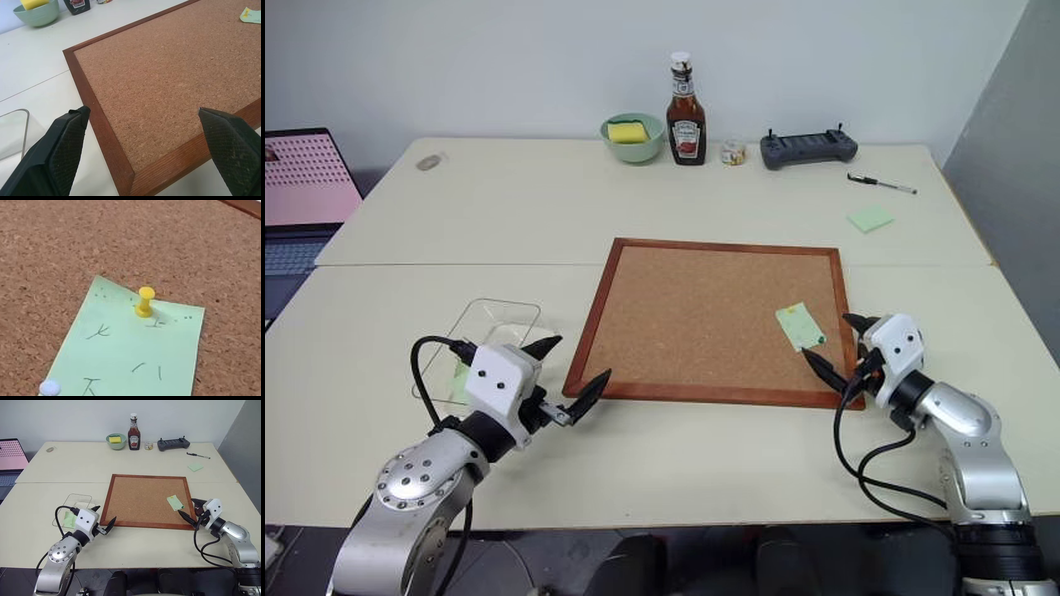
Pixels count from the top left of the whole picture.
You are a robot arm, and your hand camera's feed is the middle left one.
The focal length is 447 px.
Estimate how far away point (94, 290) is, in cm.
19.4
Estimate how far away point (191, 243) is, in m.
0.238
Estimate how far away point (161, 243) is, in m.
0.234
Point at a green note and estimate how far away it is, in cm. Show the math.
Position in the image: (130, 372)
Endpoints: (60, 347), (191, 387)
Size in pixels = √((191 − 60)² + (387 − 347)²) = 137 px
Physical size ≈ 5.0 cm
Depth = focal length × physical size ÷ size in pixels = 447 × 5.0 ÷ 137 = 16.3 cm
